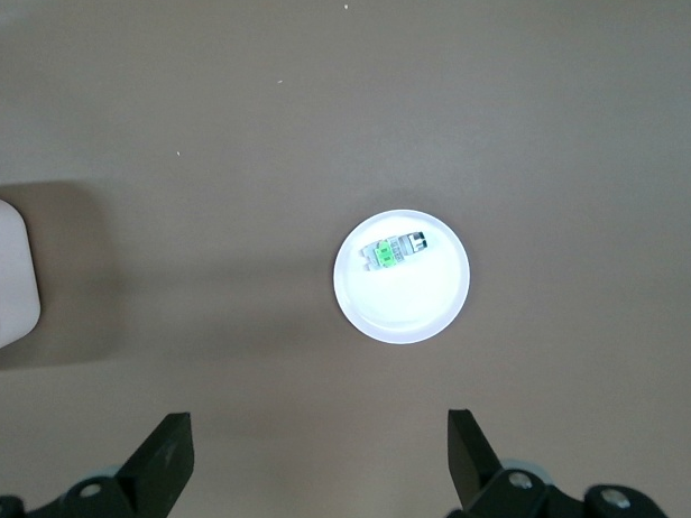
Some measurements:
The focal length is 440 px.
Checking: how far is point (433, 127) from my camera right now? 583 mm
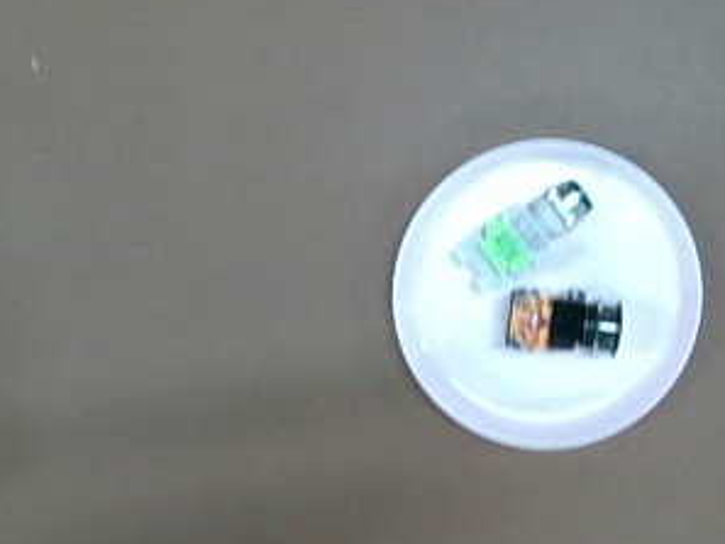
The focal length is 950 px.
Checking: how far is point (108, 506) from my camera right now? 614 mm
